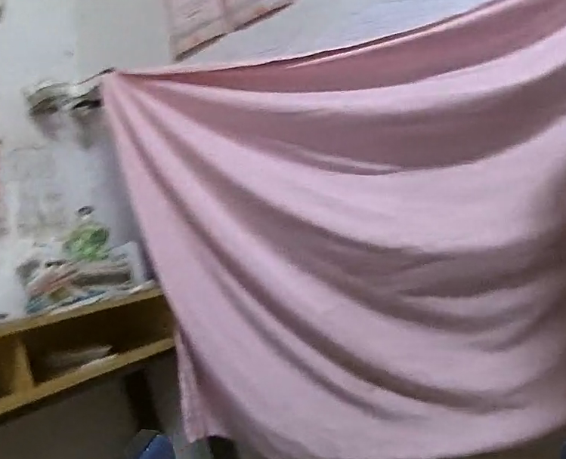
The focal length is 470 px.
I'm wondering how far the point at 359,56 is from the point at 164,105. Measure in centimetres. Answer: I'd say 54.5cm.
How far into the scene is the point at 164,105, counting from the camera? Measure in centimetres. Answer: 122.6cm, roughly.
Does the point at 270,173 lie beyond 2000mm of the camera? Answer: No.
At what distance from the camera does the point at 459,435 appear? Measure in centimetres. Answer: That's 86.3cm.
